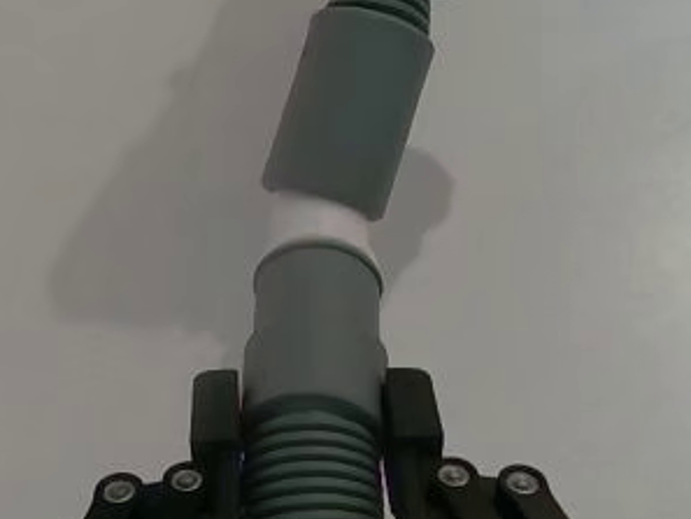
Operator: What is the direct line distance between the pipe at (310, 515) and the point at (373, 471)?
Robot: 1.5 centimeters
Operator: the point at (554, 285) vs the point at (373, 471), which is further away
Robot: the point at (554, 285)
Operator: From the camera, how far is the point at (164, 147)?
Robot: 34.4 centimeters
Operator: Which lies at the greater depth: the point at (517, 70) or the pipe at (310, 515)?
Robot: the point at (517, 70)
